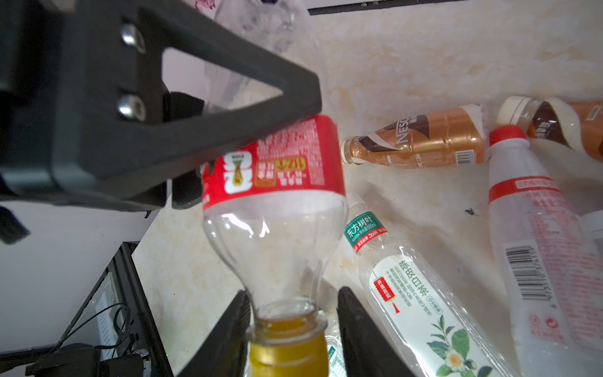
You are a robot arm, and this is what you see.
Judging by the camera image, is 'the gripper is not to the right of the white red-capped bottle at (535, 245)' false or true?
true
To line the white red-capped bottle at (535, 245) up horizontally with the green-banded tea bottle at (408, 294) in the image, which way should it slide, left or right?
left
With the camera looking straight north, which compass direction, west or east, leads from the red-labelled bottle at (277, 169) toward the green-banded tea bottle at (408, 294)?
east
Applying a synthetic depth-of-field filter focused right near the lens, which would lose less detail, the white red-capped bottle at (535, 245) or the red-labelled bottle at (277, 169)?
the red-labelled bottle
